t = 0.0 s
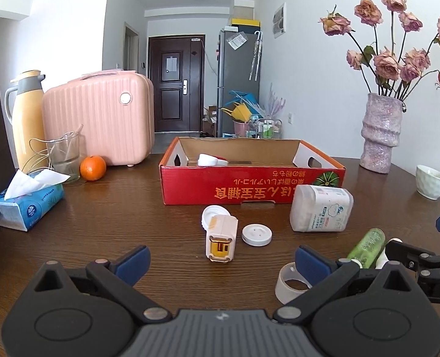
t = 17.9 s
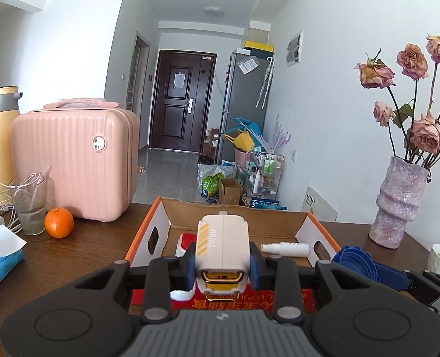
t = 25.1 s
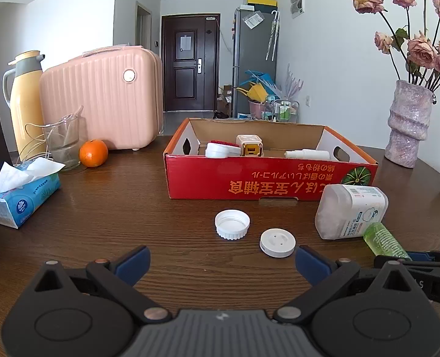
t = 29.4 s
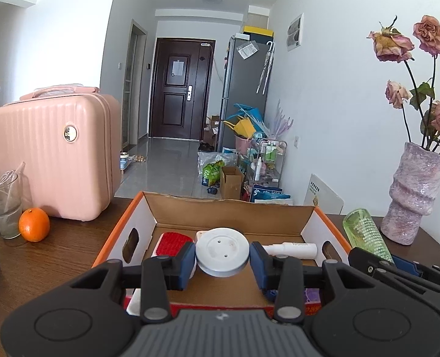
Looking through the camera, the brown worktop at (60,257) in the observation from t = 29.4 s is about 28.3 centimetres away.
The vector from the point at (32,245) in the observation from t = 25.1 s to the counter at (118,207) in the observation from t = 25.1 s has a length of 14.2 centimetres.
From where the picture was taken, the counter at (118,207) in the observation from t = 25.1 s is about 30.5 centimetres away.
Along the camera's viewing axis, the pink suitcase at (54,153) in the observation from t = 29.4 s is 31.2 centimetres out.
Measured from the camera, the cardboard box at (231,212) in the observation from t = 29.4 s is 40.1 centimetres away.
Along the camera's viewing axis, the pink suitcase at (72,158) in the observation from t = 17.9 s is 37.7 centimetres out.
